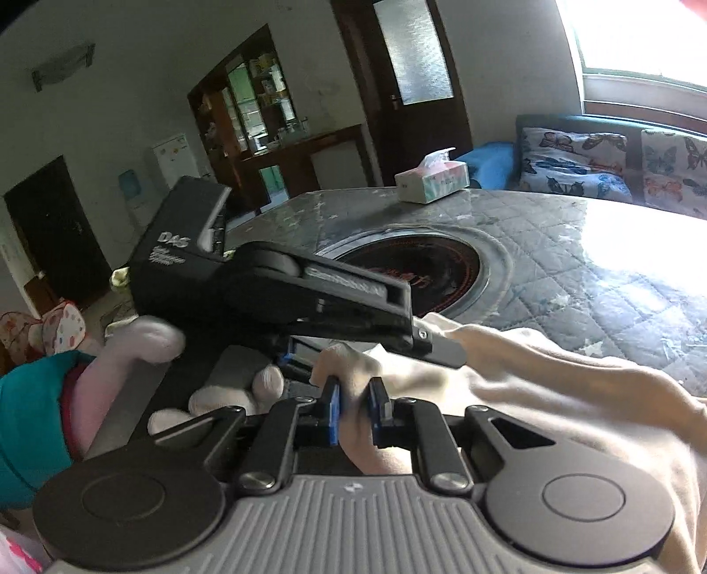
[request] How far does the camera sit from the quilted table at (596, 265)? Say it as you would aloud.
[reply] one foot
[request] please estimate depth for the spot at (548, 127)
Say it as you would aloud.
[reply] five feet
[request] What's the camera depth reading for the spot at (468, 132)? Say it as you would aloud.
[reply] six feet
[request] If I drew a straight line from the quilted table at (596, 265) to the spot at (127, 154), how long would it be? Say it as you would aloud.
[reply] sixteen feet
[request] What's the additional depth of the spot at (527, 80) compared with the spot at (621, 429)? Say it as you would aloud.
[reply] four feet
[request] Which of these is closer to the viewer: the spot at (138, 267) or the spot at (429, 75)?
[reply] the spot at (138, 267)
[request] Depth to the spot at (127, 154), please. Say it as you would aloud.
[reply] eleven feet
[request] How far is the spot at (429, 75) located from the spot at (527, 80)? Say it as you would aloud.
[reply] three feet
